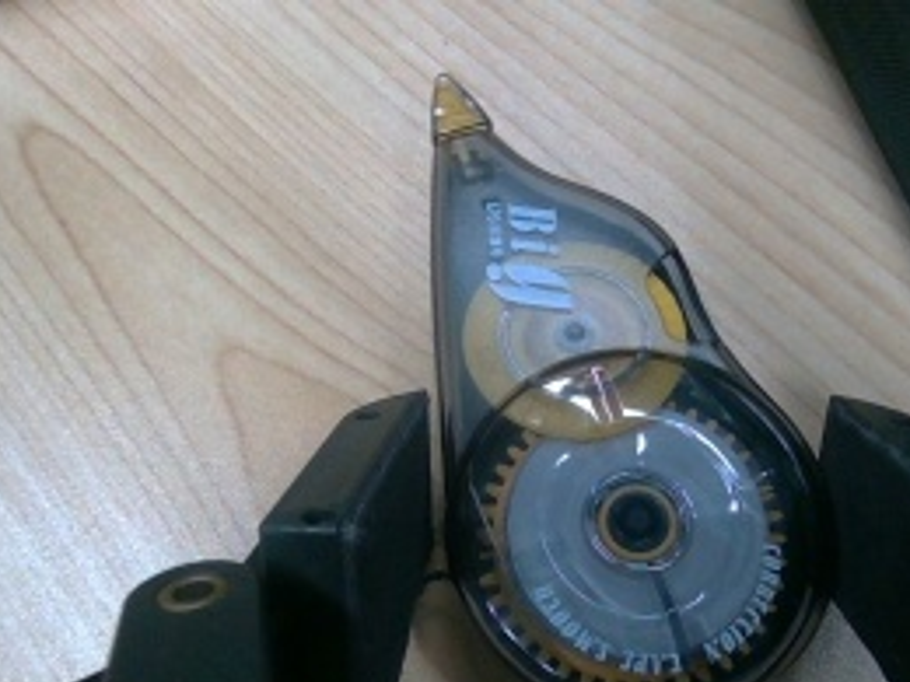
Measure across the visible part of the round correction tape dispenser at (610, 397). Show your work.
Real span ≈ 3.7 cm
Opposite edges: (443, 405), (758, 390)
Span in pixels = √((758 - 443)² + (405 - 390)²) = 315 px
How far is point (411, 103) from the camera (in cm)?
13.6
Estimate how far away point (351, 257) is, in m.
0.124
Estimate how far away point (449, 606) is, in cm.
9.5
